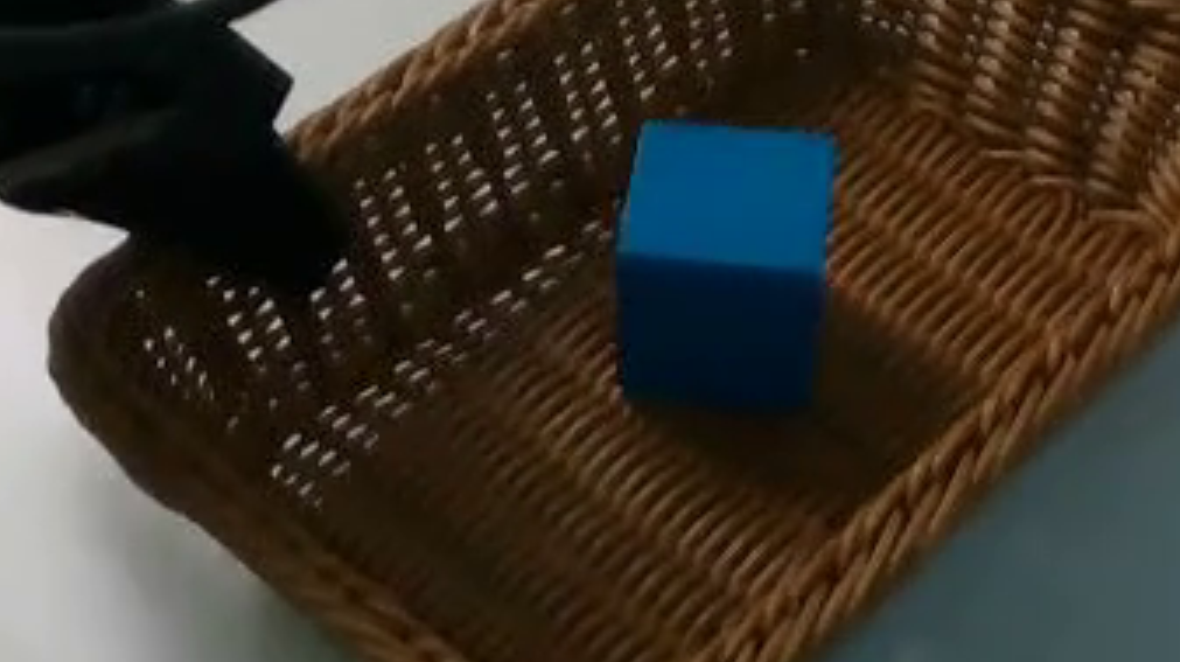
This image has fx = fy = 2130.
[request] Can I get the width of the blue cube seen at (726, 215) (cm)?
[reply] My estimate is 5.2cm.
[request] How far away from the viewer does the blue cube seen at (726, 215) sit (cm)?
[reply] The camera is 54.2cm from the blue cube seen at (726, 215).
